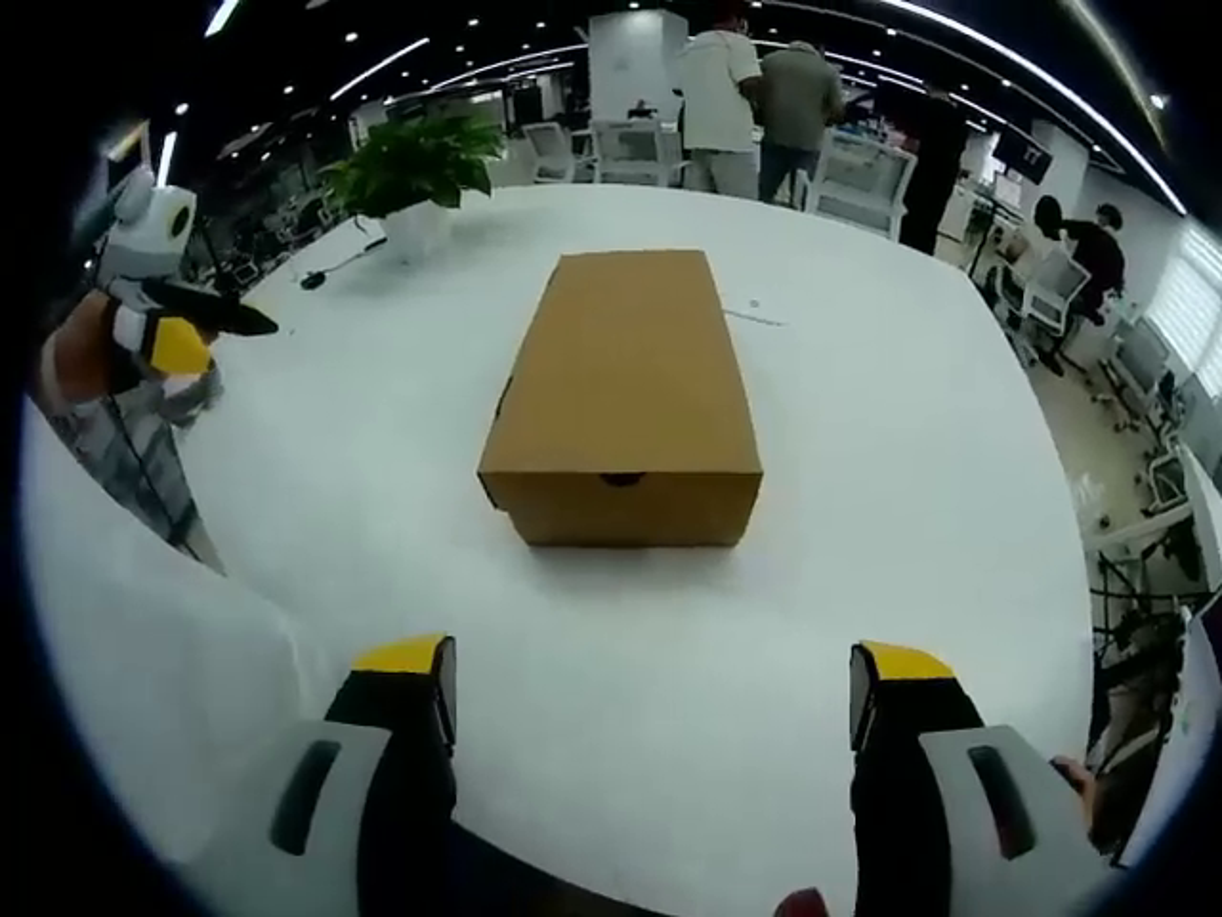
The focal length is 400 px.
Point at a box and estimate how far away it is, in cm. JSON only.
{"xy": [621, 440], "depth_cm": 21.9}
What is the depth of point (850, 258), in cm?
61.4
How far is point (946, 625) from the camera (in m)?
0.23
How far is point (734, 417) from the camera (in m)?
0.23
